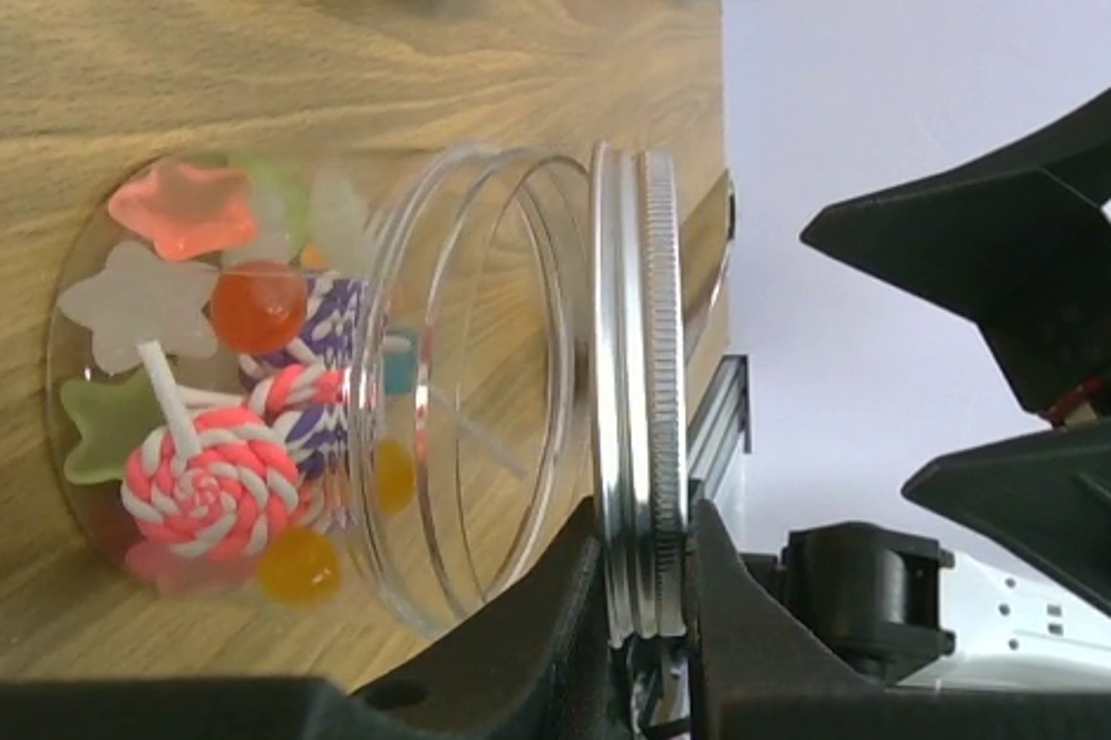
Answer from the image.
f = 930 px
Could you tell me the width of the silver lid? Give it in centimeters. Digits only.
=> 1.1
Please report the distance between the lens and the silver lid. Give it in centimeters. Digits only.
=> 12.9
How far does the silver lid extend at its longest? Give it in centimeters. Digits only.
=> 7.0
